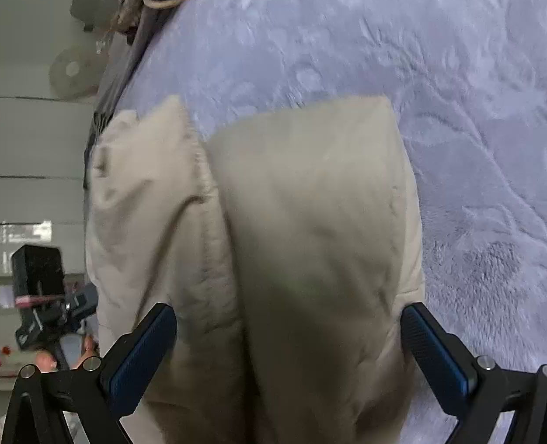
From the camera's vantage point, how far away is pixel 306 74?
167 millimetres

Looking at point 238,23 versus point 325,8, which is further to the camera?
point 238,23

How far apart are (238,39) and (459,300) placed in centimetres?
29.8

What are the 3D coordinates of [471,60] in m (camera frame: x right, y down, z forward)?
(0.091, -0.077, 0.083)

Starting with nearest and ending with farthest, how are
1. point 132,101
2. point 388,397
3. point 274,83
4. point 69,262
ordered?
point 388,397
point 274,83
point 132,101
point 69,262

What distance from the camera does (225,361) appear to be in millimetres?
109

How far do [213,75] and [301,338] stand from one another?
283 mm

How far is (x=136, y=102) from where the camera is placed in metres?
0.529

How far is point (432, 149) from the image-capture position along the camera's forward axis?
103 millimetres

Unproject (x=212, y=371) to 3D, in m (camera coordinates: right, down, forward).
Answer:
(-0.029, 0.067, 0.107)

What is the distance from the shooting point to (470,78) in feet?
0.280

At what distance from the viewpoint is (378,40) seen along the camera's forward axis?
12.1 cm

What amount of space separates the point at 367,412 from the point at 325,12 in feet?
0.806

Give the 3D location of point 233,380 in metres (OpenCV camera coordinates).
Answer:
(-0.020, 0.074, 0.109)

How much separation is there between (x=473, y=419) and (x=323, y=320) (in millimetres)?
66

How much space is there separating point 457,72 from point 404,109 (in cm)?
3.5

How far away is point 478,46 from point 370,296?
0.128 meters

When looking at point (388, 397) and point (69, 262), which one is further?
point (69, 262)

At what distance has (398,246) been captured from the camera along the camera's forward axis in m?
0.088

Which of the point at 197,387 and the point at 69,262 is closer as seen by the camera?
the point at 197,387

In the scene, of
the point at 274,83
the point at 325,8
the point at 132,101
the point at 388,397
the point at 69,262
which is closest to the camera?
the point at 388,397

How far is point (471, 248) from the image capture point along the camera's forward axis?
88 mm

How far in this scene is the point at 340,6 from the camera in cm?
13.9
